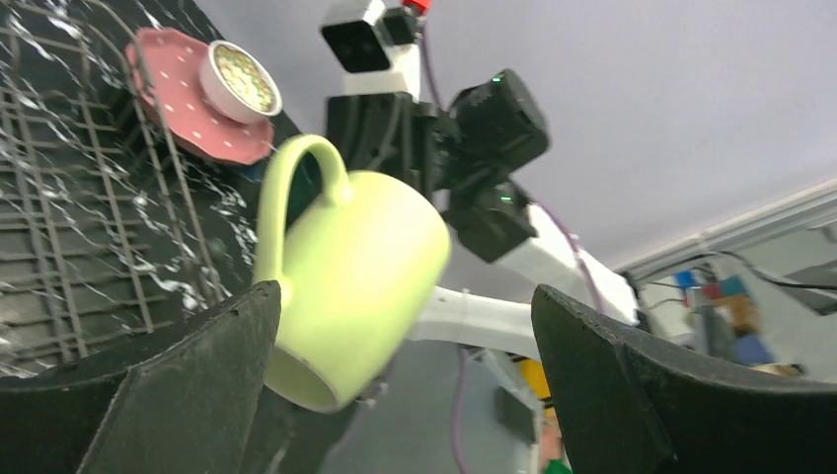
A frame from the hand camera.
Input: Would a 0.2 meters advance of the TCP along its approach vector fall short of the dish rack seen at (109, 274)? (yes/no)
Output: No
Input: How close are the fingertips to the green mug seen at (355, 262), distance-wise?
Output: 4.3 centimeters
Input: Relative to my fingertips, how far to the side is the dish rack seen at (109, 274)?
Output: Left by 29.2 centimeters
